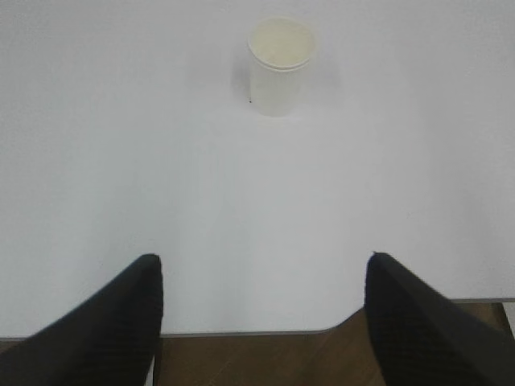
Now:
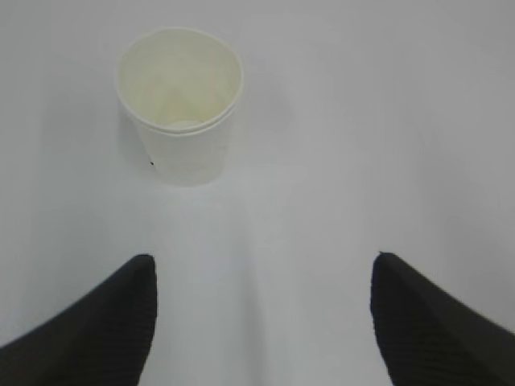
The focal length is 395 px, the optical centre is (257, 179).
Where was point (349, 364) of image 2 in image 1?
[361, 217]
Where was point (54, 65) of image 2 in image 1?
[191, 39]
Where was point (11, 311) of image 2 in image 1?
[171, 165]
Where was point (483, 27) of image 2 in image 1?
[482, 39]
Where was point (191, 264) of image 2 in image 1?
[270, 156]
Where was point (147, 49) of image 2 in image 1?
[261, 26]
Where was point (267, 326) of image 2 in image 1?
[313, 192]
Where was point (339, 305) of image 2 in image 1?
[358, 188]
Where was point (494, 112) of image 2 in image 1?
[480, 93]
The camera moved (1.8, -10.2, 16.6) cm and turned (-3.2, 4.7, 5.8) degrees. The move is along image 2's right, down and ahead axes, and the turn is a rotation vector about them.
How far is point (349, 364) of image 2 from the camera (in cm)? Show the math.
Same point in image 1: (361, 217)
Lens distortion: small
Without the rotation = (361, 217) rotated by (3.2, -4.7, -5.8) degrees = (329, 186)
Disparity in y = 186 - 364 = -178 px
Pixels from centre = 186 - 179 = 7 px
Depth = (focal length * move down - pixels from centre * move ahead) / disparity = (395 * (-10.2) - 7 * 16.6) / (-178) = (-4029 - 116.2) / (-178) = -4145.2 / (-178) = 23.3 cm
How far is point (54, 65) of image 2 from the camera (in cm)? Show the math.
Same point in image 1: (191, 39)
Lens distortion: small
Without the rotation = (191, 39) rotated by (3.2, -4.7, -5.8) degrees = (140, 20)
Disparity in x = 140 - 54 = 86 px
Pixels from centre = 140 - 257 = -117 px
Depth = (focal length * move right - pixels from centre * move ahead) / disparity = (395 * 1.8 - (-117) * 16.6) / 86 = (711 - (-1942.2)) / 86 = 2653.2 / 86 = 30.9 cm
